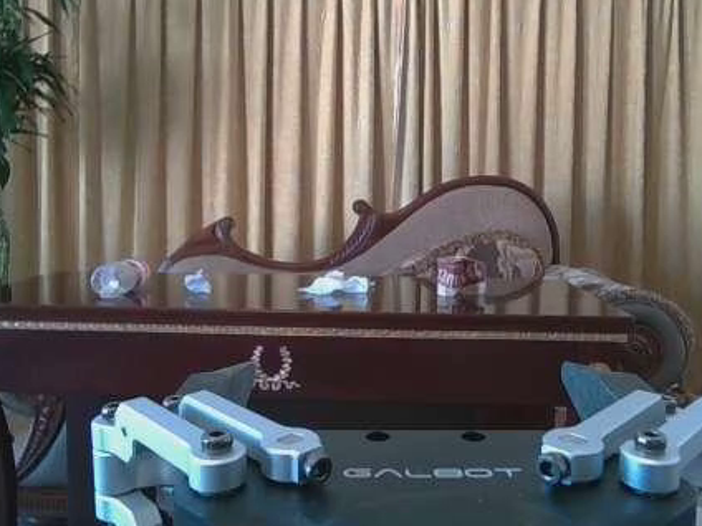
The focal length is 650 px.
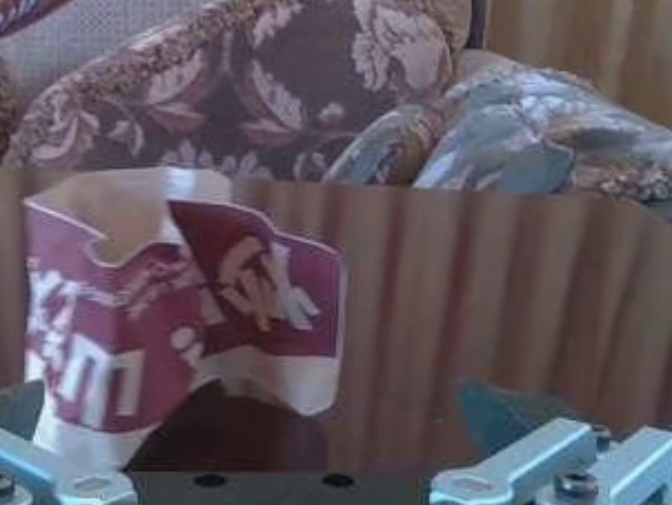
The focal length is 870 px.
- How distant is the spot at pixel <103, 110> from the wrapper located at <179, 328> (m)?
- 1.15 metres
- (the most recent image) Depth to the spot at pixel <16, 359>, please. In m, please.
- 0.28 metres
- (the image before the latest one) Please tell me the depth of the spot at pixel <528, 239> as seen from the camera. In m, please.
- 2.53 metres
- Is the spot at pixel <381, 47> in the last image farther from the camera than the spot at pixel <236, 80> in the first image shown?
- No
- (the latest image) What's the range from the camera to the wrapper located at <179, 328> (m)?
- 0.24 metres
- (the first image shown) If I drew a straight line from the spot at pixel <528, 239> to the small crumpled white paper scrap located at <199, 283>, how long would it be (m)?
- 1.64 metres
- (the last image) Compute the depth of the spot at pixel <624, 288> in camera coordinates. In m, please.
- 0.40 metres
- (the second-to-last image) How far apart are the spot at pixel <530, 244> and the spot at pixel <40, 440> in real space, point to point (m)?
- 1.71 metres
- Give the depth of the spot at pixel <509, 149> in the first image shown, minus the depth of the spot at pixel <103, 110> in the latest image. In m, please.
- 1.81 metres
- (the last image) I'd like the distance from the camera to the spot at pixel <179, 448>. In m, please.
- 0.24 metres
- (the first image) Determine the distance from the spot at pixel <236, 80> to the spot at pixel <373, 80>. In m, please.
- 0.67 metres
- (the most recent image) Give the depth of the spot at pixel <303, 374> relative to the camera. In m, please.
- 0.27 metres
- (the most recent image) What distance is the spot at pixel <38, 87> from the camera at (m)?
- 1.43 metres
